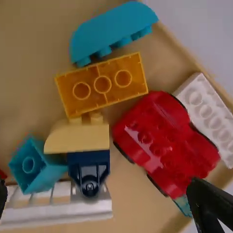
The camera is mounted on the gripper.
how much the gripper must go left-right, up-down and front-back for touching the wood tray seen at (23, 73)?
Options: right 2 inches, up 1 inch, forward 3 inches | right 2 inches, down 1 inch, forward 3 inches | left 2 inches, down 1 inch, forward 3 inches | left 2 inches, up 1 inch, forward 3 inches
=> left 2 inches, up 1 inch, forward 3 inches
find the forward offset of the orange block seen at (101, 82) from the fingertips along the approach axis
Use inches. Roughly is fine.
=> 3 inches
Whether the red car seen at (163, 141) is to the gripper's right.
Options: No | Yes
=> Yes
Check the wrist cam and decide if the hand goes up or down to aim at the orange block seen at (101, 82).
Options: down | up
=> up
